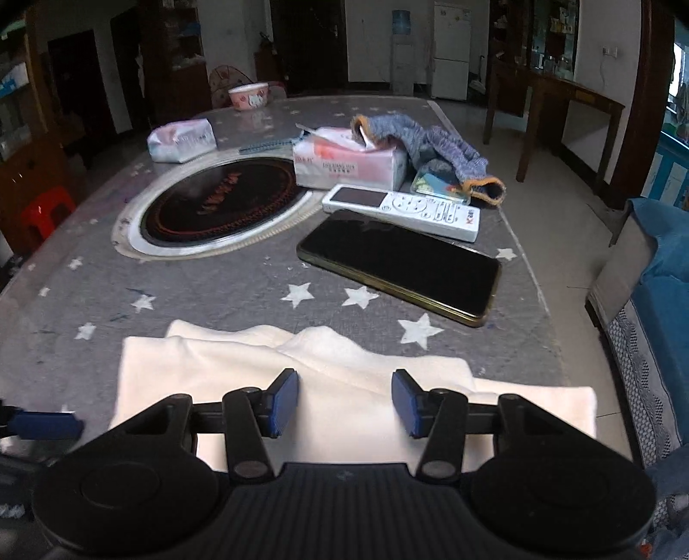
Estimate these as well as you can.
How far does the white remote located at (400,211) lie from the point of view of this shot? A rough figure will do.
11 inches
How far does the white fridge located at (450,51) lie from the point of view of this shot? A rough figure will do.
119 inches
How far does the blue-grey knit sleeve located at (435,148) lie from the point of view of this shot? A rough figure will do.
13 inches
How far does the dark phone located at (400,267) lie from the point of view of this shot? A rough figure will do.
10 inches
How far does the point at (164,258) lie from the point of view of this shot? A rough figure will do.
11 inches
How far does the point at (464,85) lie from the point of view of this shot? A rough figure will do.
132 inches
